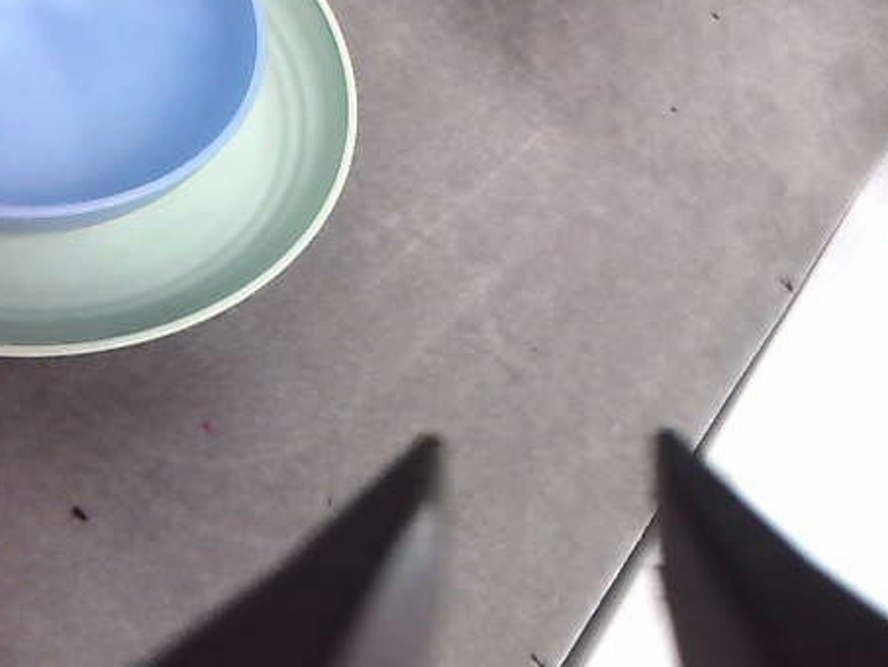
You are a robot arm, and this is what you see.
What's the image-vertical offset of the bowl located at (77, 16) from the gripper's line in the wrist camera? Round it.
Up: 4 centimeters

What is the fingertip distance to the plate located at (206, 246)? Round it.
21 centimeters

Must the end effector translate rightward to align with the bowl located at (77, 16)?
Nope

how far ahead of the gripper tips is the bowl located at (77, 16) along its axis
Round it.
21 centimeters

